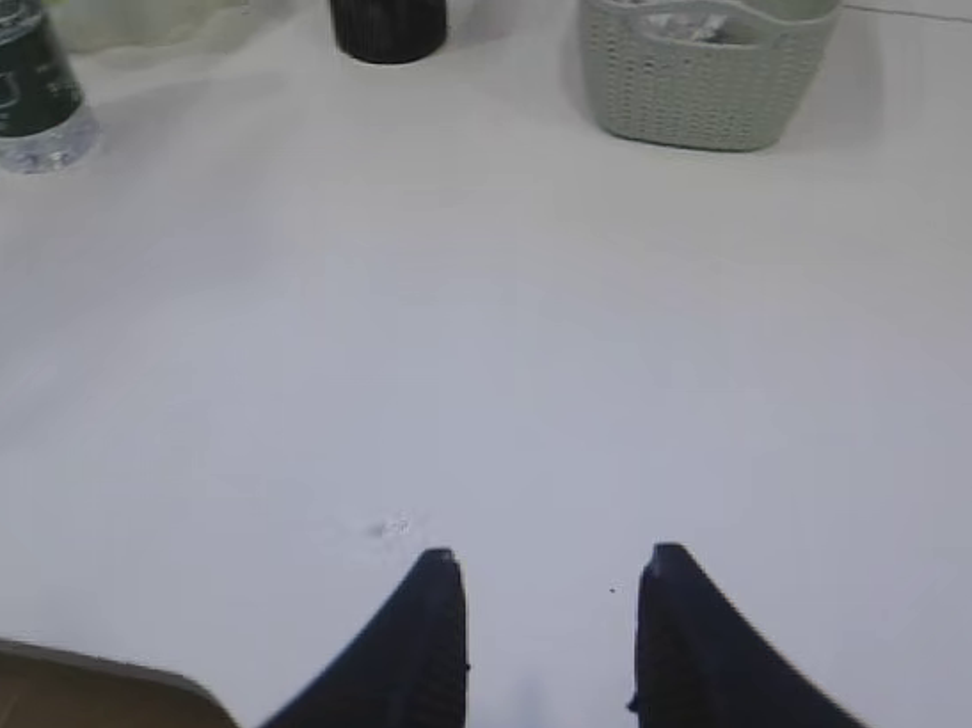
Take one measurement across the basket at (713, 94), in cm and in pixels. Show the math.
True size ≈ 13.2 cm
Edges: (585, 73), (814, 73)
Size in pixels = 814 - 585 = 229 px
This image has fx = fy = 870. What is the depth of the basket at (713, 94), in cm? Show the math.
Depth = focal length * true size / size in pixels = 870 * 13.2 / 229 = 50.1 cm
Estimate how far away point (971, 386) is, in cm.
42.5
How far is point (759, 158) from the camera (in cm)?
53.8
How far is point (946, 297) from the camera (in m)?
0.464
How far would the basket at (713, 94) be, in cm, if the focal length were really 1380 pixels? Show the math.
Depth = focal length * true size / size in pixels = 1380 * 13.2 / 229 = 79.5 cm
